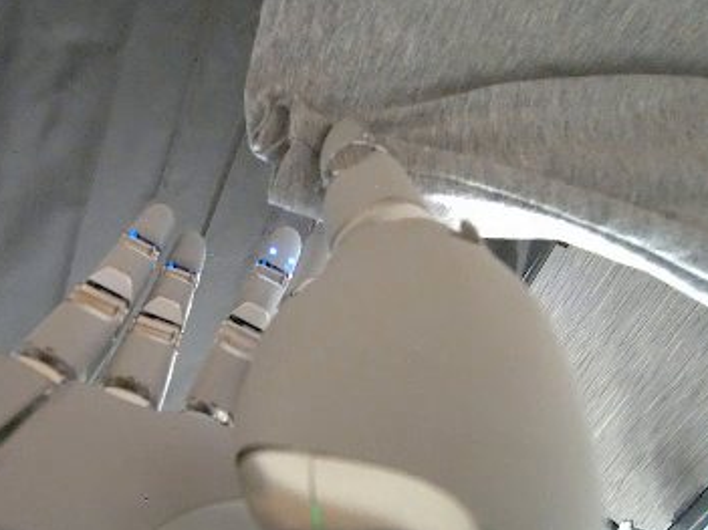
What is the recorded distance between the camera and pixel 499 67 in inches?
5.98

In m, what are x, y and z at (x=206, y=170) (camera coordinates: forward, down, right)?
(0.628, -0.128, -0.215)

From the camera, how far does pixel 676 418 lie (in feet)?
5.930

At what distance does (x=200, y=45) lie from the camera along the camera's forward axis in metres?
0.569

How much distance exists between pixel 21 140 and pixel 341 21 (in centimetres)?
52.5

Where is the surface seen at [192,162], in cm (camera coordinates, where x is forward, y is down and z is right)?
(61.1, -13.7, -23.1)

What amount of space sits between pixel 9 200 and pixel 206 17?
1.092 feet

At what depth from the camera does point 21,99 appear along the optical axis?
46.3 cm

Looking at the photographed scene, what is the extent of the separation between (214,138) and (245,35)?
0.127 meters

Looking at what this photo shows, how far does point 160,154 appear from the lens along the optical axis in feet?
1.903

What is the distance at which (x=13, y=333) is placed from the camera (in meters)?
0.531

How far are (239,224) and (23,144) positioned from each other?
31.5cm

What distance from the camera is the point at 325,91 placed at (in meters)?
0.138

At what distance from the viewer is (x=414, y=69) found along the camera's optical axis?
14.5 centimetres

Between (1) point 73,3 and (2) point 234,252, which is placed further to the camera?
(2) point 234,252

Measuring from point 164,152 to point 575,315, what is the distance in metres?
1.692

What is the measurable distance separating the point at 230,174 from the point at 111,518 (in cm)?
64.2

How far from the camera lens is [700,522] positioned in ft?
5.669

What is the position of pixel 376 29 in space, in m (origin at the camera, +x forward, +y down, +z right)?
(0.142, -0.063, 0.004)
